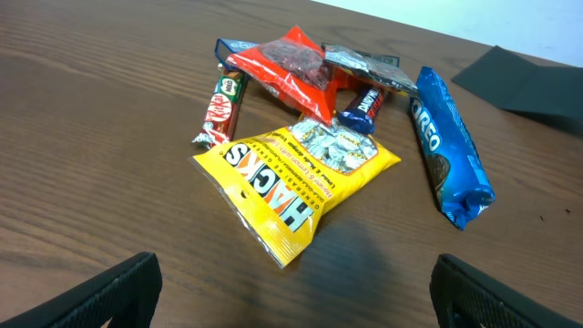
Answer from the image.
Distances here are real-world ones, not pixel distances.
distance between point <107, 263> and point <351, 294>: 17.2 cm.
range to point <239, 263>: 21.6 cm.
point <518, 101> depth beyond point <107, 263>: 21.9 cm.
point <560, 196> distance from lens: 31.0 cm.
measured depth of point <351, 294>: 21.3 cm.
